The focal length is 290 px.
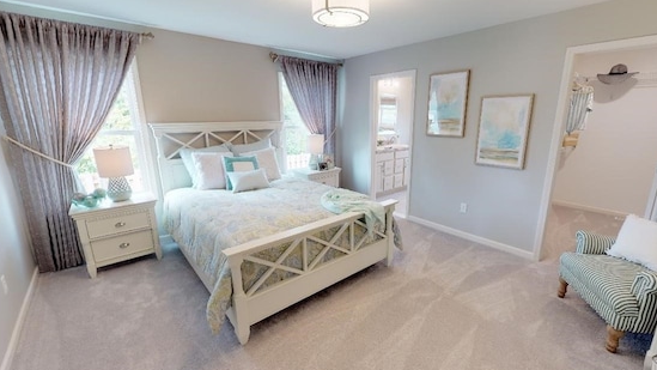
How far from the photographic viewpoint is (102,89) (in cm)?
287

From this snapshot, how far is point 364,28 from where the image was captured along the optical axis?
293 cm

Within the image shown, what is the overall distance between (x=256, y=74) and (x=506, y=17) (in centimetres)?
293

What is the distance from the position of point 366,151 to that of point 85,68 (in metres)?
3.41

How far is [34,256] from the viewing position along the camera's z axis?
2.82 meters

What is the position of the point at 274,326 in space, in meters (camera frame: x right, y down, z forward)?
(-0.38, 1.01, 2.09)

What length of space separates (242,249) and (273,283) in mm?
415

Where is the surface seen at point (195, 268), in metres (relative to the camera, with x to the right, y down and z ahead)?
(-1.12, 0.71, 2.53)

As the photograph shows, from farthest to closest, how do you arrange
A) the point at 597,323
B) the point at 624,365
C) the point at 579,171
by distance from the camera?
the point at 579,171 > the point at 597,323 > the point at 624,365

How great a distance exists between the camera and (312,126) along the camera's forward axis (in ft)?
14.8

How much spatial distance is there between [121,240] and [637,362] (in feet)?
13.4

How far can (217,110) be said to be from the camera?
365 centimetres

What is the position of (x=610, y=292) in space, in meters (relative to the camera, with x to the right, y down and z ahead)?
(1.78, 0.68, 1.70)

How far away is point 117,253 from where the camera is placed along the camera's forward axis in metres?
2.87

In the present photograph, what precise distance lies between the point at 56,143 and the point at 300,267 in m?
2.52

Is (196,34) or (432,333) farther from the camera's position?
(196,34)

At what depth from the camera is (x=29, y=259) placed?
2.70m

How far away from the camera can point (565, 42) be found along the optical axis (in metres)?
2.38

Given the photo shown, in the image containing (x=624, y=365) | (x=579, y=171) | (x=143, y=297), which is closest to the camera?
(x=624, y=365)

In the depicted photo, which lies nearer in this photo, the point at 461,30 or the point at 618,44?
the point at 618,44

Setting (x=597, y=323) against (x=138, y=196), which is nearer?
(x=597, y=323)

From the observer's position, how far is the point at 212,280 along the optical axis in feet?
6.92

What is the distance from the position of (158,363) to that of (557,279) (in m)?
3.23
